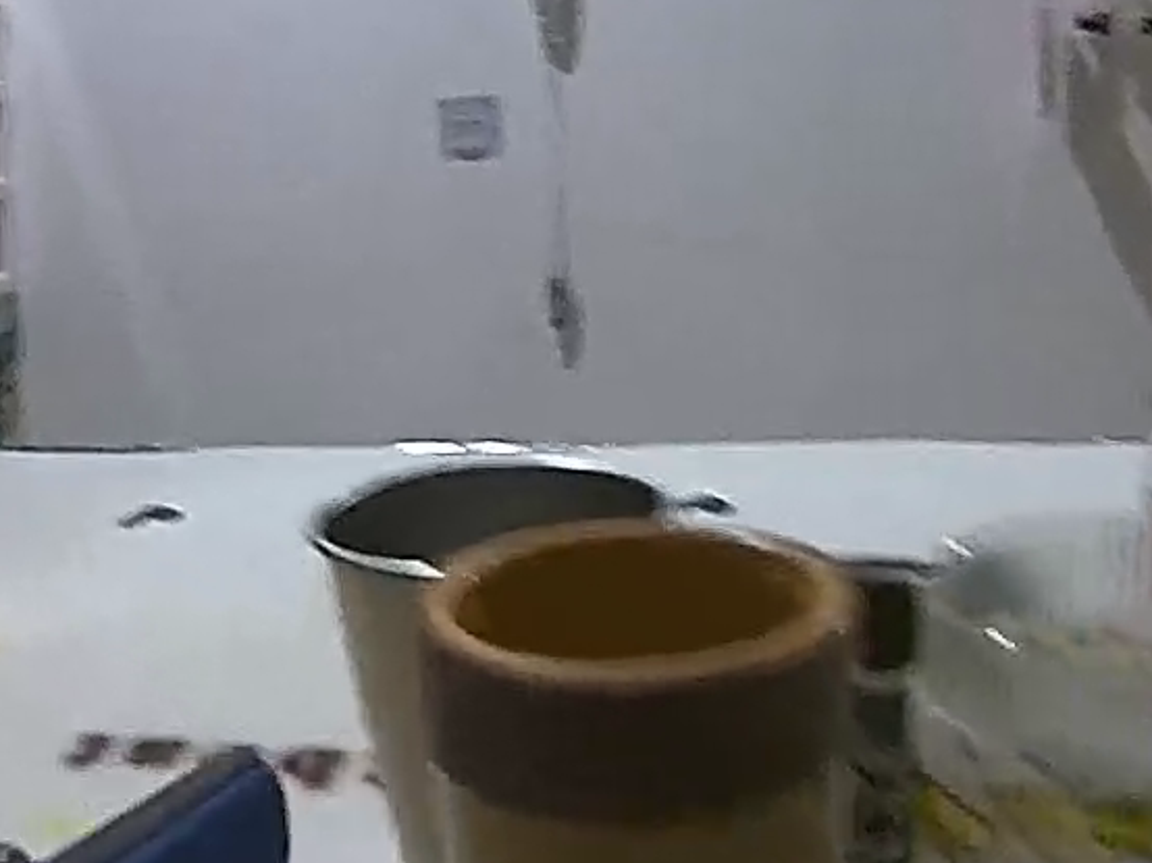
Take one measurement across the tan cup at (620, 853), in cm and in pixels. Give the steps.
Actual size ≈ 6.5 cm
Opposite edges: (443, 853), (843, 853)
Size in the image = 843 - 443 = 400 px
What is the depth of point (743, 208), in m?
1.363
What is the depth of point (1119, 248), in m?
1.356
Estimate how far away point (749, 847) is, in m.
0.233
